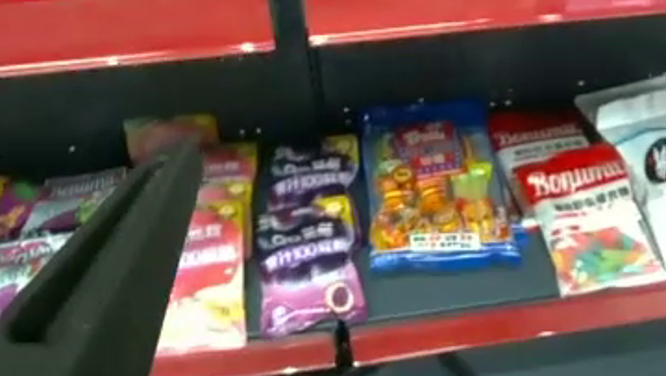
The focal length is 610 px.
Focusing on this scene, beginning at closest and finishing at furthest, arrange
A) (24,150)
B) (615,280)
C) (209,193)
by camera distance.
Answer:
1. (615,280)
2. (209,193)
3. (24,150)

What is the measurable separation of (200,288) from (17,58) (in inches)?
14.40

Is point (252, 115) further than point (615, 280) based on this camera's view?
Yes

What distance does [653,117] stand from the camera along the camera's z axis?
2.272 ft

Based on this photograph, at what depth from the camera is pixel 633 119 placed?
2.258ft

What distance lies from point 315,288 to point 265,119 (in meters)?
0.256

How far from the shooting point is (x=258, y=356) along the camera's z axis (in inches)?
24.60

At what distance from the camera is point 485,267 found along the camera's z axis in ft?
2.101

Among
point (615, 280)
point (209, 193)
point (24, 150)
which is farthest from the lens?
point (24, 150)

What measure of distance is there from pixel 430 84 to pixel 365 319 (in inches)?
12.26

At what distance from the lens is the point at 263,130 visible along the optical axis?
0.801 m

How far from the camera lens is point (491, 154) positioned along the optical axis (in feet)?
2.344

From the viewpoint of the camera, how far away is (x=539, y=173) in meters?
0.671

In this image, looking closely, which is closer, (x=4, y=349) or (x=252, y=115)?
(x=4, y=349)

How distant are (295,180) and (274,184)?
0.083 ft

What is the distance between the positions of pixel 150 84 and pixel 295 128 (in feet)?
0.603

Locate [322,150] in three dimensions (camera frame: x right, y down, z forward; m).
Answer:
(-0.011, -0.044, 0.750)

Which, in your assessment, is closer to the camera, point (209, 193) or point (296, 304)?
point (296, 304)

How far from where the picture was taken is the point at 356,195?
0.711 metres

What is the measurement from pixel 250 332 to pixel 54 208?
1.045 ft

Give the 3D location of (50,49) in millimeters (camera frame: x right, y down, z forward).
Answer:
(-143, -71, 322)

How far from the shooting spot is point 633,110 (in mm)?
689

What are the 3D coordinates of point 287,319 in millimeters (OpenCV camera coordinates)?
(-45, 135, 620)
